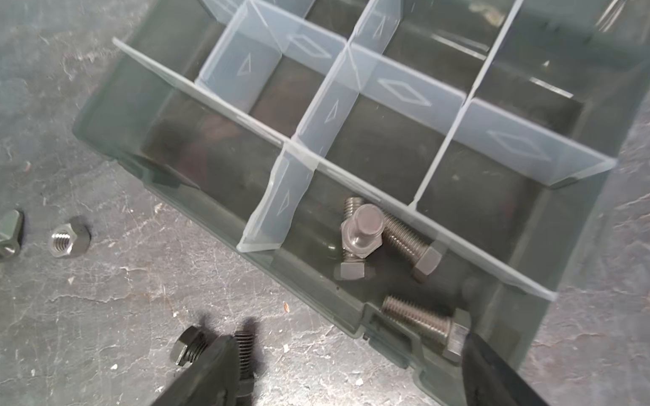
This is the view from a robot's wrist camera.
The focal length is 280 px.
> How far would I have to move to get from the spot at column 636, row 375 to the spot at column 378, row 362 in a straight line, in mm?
about 148 mm
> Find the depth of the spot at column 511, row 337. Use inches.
about 5.4 in
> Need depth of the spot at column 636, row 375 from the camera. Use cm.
about 15.0 cm
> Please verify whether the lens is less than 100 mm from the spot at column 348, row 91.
nope
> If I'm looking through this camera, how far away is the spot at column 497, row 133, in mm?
about 151 mm
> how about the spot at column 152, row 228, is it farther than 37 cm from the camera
nope
